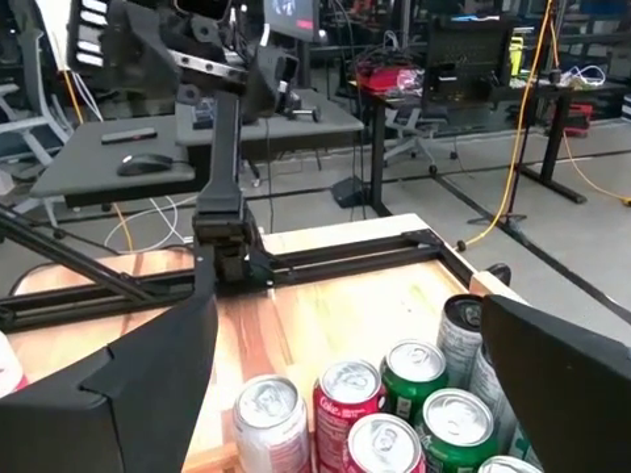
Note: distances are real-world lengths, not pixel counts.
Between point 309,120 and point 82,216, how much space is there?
237.5 centimetres

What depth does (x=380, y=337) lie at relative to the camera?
0.600 m

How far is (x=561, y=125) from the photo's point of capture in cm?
303.5

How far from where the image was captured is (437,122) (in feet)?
11.889

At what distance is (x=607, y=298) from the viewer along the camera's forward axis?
2007 mm

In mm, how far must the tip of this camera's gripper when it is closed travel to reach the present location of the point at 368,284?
609

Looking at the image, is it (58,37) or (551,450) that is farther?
(58,37)

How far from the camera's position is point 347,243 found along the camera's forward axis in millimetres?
794

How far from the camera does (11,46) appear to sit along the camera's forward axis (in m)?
2.853

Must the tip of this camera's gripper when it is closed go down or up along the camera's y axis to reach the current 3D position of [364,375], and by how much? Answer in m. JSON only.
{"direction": "down", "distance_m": 0.103}

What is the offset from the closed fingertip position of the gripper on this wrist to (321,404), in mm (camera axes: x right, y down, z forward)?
(-7, 123, 250)

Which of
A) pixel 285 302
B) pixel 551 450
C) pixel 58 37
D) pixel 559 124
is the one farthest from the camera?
pixel 559 124

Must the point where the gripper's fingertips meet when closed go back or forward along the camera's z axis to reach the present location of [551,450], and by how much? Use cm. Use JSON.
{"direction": "back", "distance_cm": 2.9}

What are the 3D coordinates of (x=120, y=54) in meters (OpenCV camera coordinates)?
(-0.137, -0.128, 0.298)

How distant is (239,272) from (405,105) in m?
2.029

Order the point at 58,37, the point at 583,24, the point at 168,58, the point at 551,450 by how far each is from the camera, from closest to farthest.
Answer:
1. the point at 551,450
2. the point at 168,58
3. the point at 58,37
4. the point at 583,24

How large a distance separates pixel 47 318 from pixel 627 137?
5072 millimetres

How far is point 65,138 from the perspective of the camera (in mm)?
2519

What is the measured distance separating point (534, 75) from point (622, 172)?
1593 mm

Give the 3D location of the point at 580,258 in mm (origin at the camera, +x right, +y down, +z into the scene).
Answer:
(1475, 121, 2336)

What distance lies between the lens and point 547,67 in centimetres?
270.3

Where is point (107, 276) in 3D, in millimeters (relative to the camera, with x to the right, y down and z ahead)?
(-306, 59, 625)

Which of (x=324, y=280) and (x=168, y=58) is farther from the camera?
(x=324, y=280)

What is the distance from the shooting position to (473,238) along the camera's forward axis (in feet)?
8.323

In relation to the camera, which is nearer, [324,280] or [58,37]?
[324,280]

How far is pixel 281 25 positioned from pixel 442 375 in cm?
106.4

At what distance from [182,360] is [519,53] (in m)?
2.830
